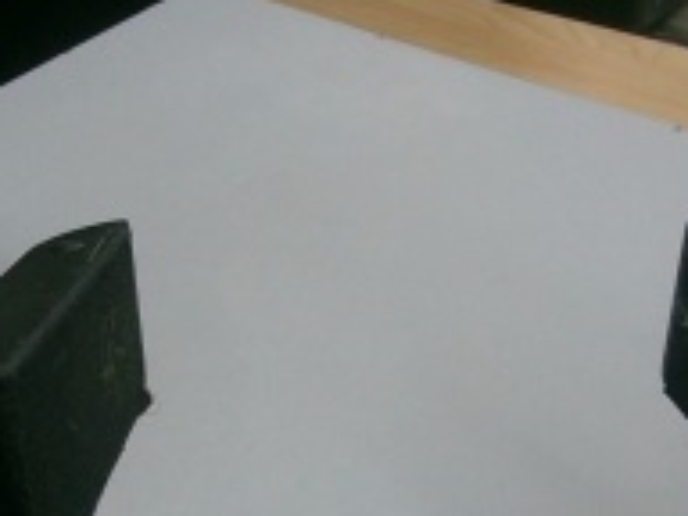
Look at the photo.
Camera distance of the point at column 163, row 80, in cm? Approximately 51.4 cm.
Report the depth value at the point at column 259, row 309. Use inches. 13.3 in.
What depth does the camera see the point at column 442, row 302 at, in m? Close to 0.319 m.
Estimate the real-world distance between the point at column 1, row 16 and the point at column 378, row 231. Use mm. approx 882 mm
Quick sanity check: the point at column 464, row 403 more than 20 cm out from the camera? Yes
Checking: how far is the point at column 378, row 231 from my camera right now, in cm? Somewhere near 35.9 cm.
